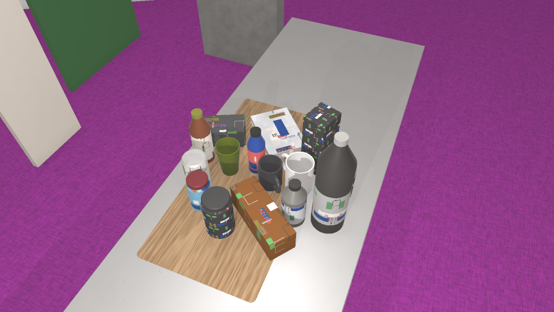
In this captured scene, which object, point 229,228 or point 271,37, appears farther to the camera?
point 271,37

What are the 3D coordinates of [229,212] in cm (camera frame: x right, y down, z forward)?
(-11.3, 13.4, 96.2)

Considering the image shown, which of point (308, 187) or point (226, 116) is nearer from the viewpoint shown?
point (308, 187)

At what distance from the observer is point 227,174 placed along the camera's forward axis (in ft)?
3.81

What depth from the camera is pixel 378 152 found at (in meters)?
1.23

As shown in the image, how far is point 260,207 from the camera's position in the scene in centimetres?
100.4

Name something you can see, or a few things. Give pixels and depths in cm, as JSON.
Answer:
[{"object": "bottle", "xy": [201, 134], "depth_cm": 110.4}, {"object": "box", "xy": [319, 130], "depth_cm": 103.3}, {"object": "jar", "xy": [217, 212], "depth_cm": 93.6}]

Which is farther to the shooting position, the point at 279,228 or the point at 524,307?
the point at 524,307

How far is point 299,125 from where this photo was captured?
4.280 ft

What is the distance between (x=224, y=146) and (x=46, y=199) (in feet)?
4.61

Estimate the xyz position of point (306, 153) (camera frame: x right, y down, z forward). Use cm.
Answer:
(7.9, -0.8, 108.5)

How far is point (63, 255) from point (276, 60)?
1.32m

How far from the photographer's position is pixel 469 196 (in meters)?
2.08

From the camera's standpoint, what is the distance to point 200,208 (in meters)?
1.06

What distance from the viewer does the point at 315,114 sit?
1051 mm

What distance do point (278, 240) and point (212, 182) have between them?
0.30 metres

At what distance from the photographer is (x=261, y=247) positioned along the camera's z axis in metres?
1.01

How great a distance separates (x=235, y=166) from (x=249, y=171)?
0.177 feet
